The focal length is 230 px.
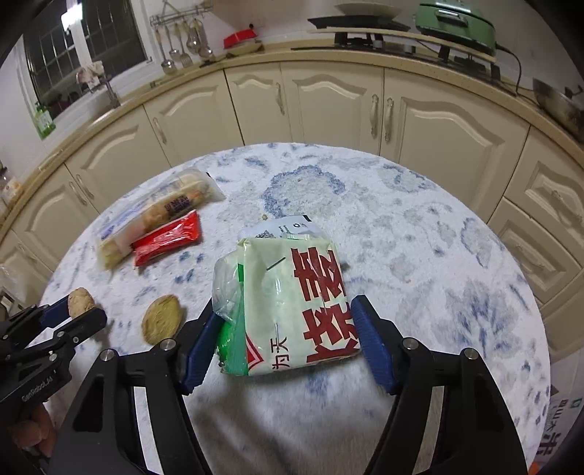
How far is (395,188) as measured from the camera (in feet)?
0.60

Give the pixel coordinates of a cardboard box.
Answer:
(560, 435)

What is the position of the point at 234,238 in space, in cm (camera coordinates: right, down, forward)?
(-4.2, -0.2, 17.6)

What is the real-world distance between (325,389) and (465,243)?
14.8cm

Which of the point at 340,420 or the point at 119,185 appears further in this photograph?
the point at 119,185

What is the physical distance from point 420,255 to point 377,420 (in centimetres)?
11.2

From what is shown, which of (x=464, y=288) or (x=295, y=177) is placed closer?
(x=464, y=288)

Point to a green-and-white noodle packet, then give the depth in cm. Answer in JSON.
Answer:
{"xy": [292, 303], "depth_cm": 10.1}

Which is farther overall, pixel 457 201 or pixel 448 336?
pixel 457 201

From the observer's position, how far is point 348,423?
0.09 m

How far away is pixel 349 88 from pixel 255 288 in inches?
26.29

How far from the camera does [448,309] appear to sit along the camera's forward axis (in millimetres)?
112

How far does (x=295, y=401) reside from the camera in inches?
3.86

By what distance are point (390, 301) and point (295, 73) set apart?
0.78m

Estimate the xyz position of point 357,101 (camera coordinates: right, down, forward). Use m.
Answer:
(0.207, -0.407, 0.550)

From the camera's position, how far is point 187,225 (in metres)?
0.19

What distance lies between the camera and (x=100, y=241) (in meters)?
0.16

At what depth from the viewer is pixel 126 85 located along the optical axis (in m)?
0.90

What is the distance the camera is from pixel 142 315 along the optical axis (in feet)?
0.47
